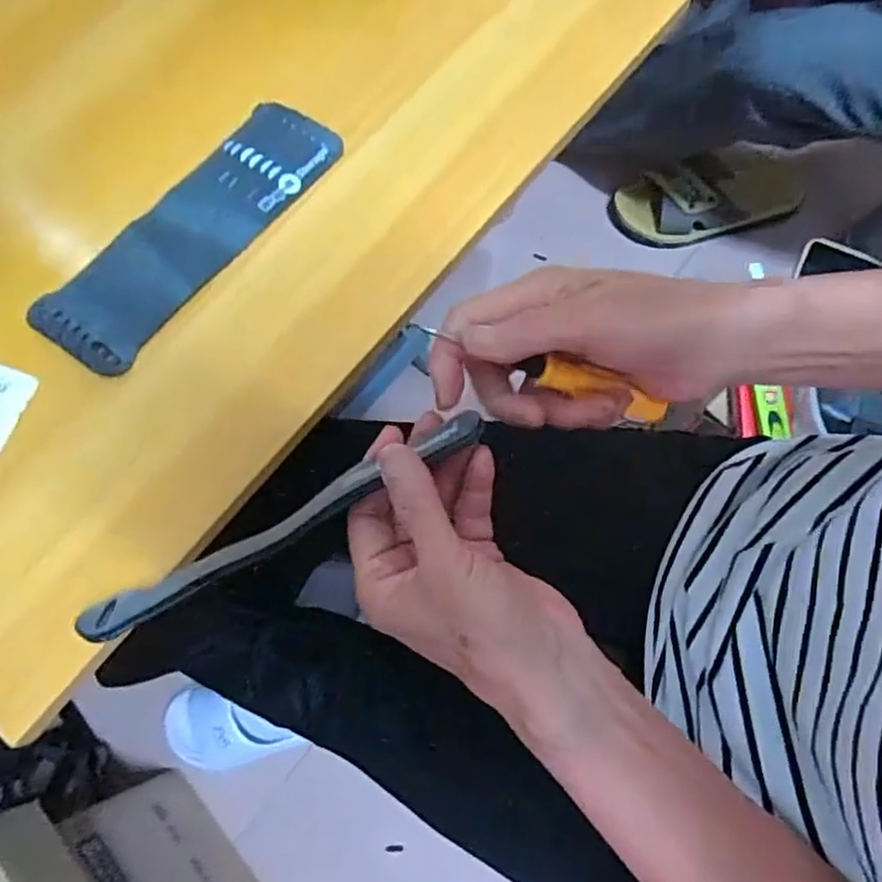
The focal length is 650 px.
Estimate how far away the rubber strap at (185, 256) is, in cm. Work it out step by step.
Endpoints: (66, 350), (303, 114)
Real span ~ 19.8 cm
Span in pixels = sqrt((303 - 66)**2 + (350 - 114)**2) = 334 px
Distance = focal length * real span / span in pixels = 650 * 19.8 / 334 = 38.5 cm
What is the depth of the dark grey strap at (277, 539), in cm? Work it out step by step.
Endpoints: (77, 635), (484, 421)
Real span ~ 20.0 cm
Span in pixels = sqrt((484 - 77)**2 + (635 - 421)**2) = 460 px
Distance = focal length * real span / span in pixels = 650 * 20.0 / 460 = 28.3 cm
